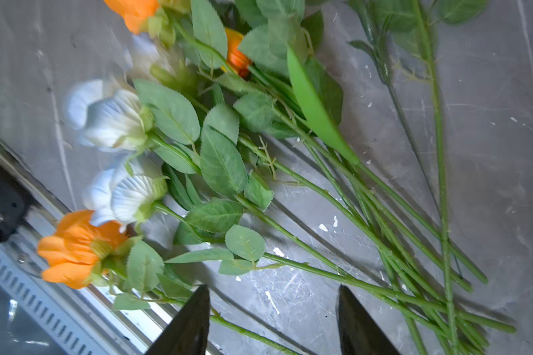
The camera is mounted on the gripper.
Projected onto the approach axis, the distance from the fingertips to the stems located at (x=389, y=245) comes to 4.3 inches.
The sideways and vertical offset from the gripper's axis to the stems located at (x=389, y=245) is 4.7 inches right and 3.0 inches down.
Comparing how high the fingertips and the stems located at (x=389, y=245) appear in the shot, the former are lower.
